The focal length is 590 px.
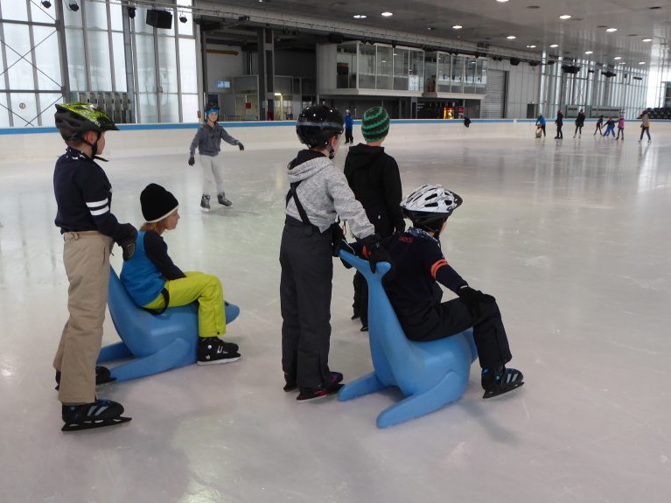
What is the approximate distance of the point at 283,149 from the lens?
746 inches

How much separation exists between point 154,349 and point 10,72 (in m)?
18.0

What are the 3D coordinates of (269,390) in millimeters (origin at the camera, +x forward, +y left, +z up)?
(2691, 299, -633)

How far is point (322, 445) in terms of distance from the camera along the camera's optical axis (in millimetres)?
2219

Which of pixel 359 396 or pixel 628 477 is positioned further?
pixel 359 396

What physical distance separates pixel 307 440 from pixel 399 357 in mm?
475

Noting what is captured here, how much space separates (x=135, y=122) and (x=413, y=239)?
18928 millimetres

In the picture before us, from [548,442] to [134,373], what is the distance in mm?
1843

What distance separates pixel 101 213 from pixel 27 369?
122 centimetres

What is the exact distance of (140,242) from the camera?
2736 mm

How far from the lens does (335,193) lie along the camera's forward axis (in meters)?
2.25

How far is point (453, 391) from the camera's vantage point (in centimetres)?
248

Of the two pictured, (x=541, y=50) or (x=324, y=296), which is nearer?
(x=324, y=296)

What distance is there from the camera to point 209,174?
7674 millimetres

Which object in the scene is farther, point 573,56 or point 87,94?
point 573,56

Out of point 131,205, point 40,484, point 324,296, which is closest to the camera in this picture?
point 40,484

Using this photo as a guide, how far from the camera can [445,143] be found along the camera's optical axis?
2278cm

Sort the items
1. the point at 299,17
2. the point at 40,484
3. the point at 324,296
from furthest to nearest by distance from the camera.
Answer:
1. the point at 299,17
2. the point at 324,296
3. the point at 40,484

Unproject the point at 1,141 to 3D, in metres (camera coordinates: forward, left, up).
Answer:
(14.04, 7.93, 2.61)

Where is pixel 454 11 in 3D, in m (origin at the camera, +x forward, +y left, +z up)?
(21.02, -4.23, 8.53)

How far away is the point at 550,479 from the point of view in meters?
1.99

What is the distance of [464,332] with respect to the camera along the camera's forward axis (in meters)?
2.53

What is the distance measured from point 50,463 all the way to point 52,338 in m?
1.34
